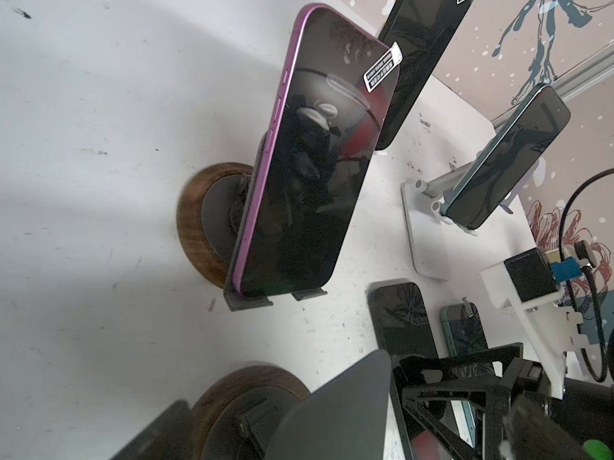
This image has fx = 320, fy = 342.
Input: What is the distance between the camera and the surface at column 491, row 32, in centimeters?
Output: 57.8 cm
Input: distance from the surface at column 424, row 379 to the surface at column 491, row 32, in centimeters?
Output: 61.7 cm
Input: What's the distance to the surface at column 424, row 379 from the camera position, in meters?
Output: 0.278 m
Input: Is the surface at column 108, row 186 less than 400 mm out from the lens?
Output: yep
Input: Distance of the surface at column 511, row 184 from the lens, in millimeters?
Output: 328 mm
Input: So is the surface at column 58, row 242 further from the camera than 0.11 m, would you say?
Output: yep
